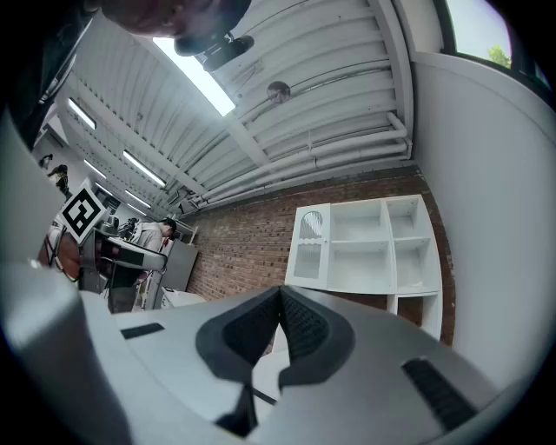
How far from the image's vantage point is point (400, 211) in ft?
2.755

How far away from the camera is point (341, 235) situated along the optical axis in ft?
3.560

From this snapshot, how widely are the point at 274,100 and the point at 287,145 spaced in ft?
2.020

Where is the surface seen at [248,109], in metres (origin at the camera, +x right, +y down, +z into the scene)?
(-0.408, -1.366, 1.286)

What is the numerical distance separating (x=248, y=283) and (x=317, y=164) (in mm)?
1579

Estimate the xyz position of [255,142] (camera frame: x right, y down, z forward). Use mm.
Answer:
(-361, -1100, 1675)

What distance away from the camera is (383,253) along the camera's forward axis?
0.821 m

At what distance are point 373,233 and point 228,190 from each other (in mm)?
2295

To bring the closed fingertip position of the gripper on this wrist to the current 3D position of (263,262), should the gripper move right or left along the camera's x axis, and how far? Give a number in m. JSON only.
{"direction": "left", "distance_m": 0.196}

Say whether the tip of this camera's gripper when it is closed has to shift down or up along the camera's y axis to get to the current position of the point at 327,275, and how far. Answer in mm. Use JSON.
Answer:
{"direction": "down", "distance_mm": 297}

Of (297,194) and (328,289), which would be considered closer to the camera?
(328,289)

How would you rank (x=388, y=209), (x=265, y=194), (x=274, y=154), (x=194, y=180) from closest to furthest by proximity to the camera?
1. (x=388, y=209)
2. (x=274, y=154)
3. (x=265, y=194)
4. (x=194, y=180)

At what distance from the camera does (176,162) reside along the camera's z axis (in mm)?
2212

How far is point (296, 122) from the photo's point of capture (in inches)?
53.56

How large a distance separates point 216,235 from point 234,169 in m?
1.271

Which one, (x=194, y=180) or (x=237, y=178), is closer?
(x=237, y=178)

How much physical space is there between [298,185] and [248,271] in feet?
4.353

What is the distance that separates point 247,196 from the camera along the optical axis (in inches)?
90.87

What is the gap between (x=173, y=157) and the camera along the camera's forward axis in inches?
82.75

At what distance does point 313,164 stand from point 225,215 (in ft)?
6.089

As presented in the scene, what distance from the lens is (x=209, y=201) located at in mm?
2593

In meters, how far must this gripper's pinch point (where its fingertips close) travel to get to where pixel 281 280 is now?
1.268

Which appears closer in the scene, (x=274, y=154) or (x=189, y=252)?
(x=274, y=154)

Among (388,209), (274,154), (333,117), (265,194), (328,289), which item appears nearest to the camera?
(328,289)

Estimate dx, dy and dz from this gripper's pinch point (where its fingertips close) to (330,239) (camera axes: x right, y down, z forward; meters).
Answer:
(0.358, 0.083, 0.784)

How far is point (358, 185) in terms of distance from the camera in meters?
1.312

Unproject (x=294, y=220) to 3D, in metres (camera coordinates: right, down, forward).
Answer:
(0.152, -0.001, 1.535)
